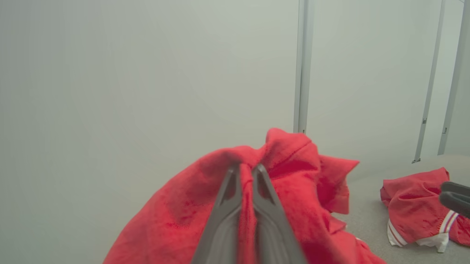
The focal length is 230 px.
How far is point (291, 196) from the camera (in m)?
0.09
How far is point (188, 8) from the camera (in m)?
0.61
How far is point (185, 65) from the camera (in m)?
0.65
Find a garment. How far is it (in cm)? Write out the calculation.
Location: (424, 223)
Edge pixels: (427, 171), (442, 252)
Size in pixels = √((442 - 427)² + (252 - 171)²) = 82 px
True size ≈ 16.1 cm
Depth = focal length · true size / size in pixels = 230 · 16.1 / 82 = 45.2 cm
